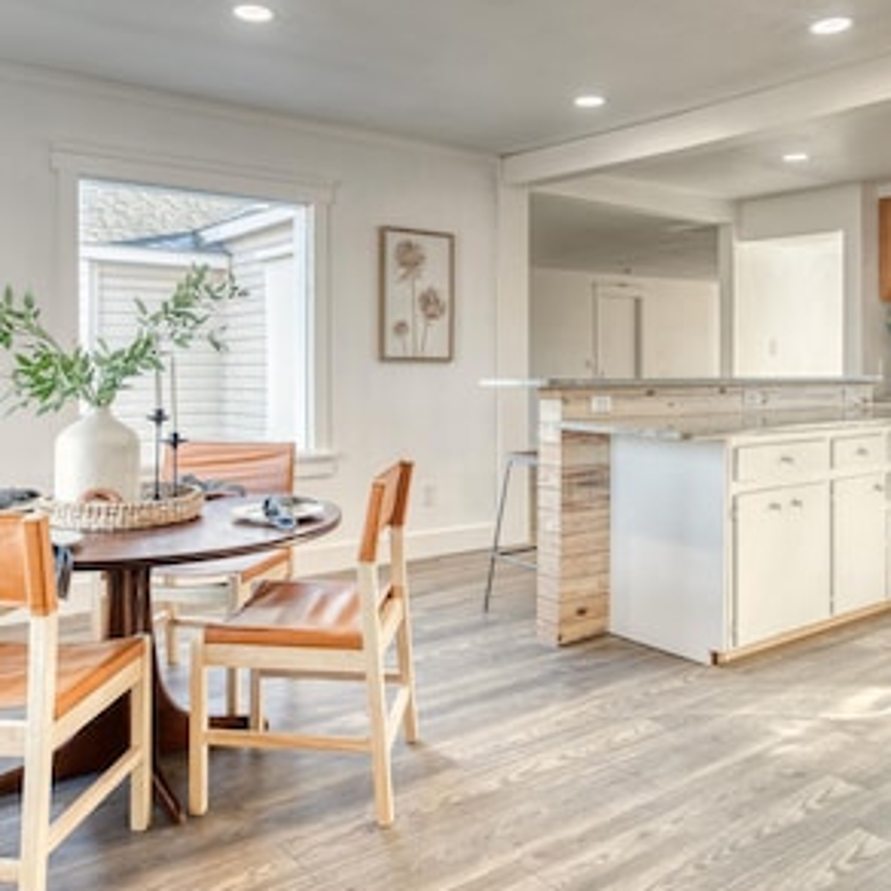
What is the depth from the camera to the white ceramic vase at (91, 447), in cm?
239.1
